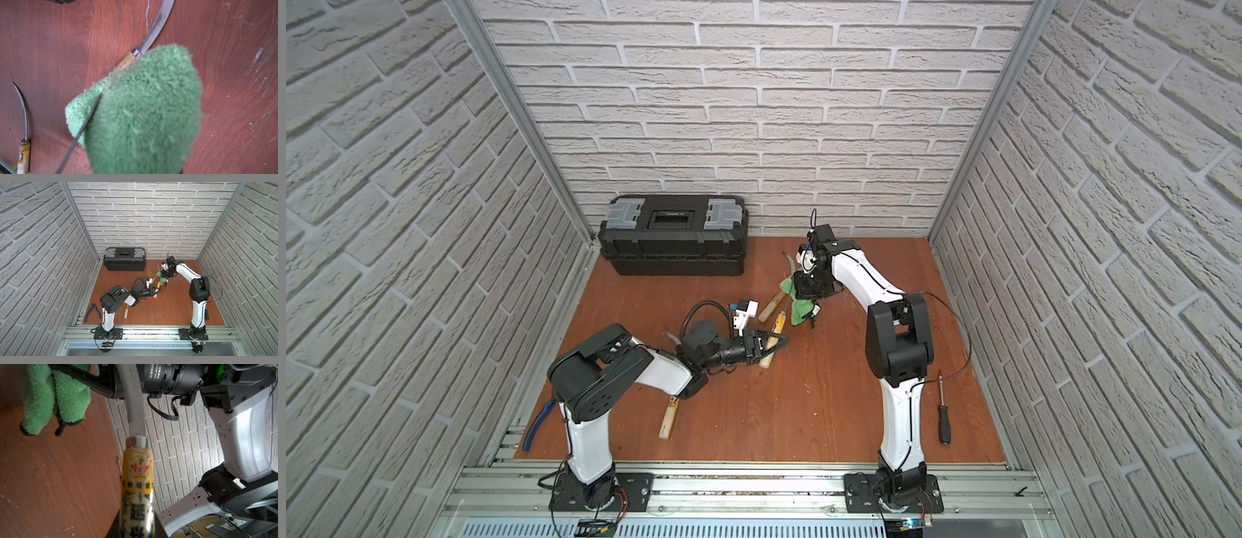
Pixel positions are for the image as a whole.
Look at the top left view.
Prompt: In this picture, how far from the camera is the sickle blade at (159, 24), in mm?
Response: Roughly 137 millimeters.

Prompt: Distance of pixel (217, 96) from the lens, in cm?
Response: Roughly 13.5 centimeters.

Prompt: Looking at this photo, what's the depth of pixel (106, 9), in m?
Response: Roughly 0.162 meters.

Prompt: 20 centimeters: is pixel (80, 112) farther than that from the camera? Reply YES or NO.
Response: NO.

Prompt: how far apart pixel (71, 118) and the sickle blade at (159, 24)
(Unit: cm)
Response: Roughly 14.7 centimeters.

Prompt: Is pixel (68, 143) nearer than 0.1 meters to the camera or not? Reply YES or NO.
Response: NO.

